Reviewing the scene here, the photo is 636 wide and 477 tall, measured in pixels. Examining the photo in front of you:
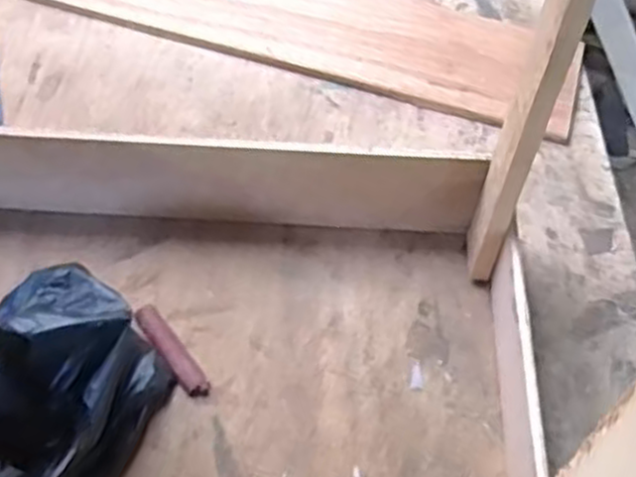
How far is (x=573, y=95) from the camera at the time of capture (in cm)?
94.4

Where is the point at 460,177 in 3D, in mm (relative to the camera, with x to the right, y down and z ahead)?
(141, -61, 766)

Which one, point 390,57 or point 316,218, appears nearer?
point 316,218

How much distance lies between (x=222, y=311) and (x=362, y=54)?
38.3cm

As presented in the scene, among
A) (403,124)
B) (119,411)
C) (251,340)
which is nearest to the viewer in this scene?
(119,411)

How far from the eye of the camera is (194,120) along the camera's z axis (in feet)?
3.049

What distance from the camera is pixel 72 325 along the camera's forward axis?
659 mm

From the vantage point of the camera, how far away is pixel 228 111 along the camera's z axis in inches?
36.97

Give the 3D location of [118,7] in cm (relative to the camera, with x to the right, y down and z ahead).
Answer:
(-25.9, -30.1, 101.5)

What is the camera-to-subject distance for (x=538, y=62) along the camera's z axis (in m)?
0.582

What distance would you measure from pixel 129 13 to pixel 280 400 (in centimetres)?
55.8

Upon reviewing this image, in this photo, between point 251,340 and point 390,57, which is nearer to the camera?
point 251,340

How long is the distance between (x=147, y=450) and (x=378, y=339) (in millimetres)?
231

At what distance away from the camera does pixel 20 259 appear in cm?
82.0

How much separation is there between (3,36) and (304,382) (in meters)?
0.585

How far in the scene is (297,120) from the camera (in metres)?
0.928

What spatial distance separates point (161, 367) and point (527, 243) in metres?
0.396

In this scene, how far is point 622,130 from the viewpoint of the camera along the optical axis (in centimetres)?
189.7

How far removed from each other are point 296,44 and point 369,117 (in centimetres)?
14.2

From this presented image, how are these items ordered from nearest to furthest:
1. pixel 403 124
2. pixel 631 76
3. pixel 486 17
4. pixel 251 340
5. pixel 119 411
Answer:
pixel 119 411
pixel 251 340
pixel 403 124
pixel 486 17
pixel 631 76

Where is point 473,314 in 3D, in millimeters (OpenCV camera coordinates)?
(157, 76, 795)

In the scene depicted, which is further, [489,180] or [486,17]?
[486,17]

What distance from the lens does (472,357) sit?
2.521 ft
